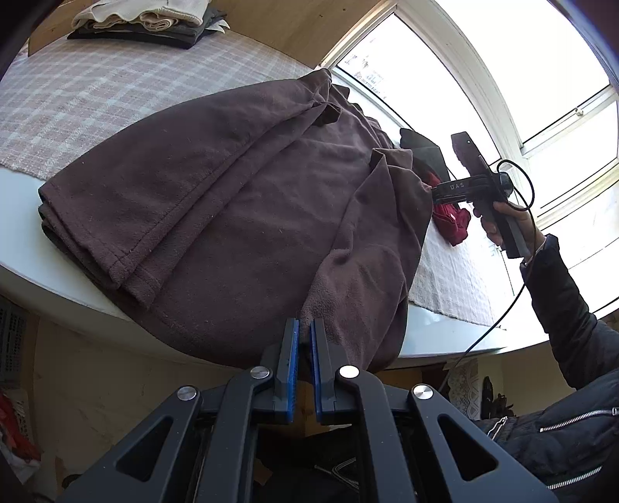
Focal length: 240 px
Work out which of the large brown fleece garment at (247,216) and pixel (207,238) is closer to the camera. -> Pixel (207,238).
As seen in the photo, which lies farther from the camera: pixel (418,355) or pixel (235,399)? -> Pixel (418,355).
Need depth of pixel (460,303) from the camera. -> 41 centimetres.
Could you estimate how far pixel (368,386) is from the camera? -> 7 centimetres.
In terms of distance to the camera, which is greater: pixel (251,244) or pixel (300,137)? -> Pixel (300,137).
Distance of pixel (235,399) relative to the large brown fleece garment at (247,216)? -> 15 centimetres.
